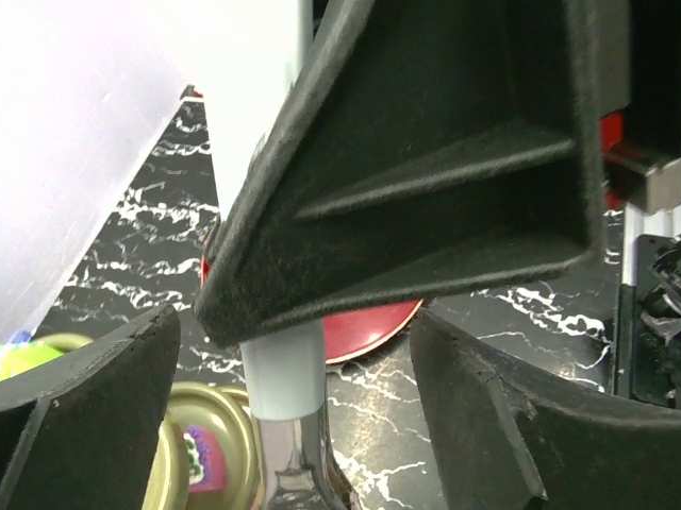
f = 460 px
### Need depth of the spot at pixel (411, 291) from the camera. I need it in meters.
0.093

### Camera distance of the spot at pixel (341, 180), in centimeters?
8.6

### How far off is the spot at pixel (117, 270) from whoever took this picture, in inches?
25.4

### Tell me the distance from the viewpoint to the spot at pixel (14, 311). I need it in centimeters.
59.9

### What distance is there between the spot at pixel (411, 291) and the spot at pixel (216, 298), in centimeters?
3.9

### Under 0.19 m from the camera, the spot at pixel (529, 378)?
yes

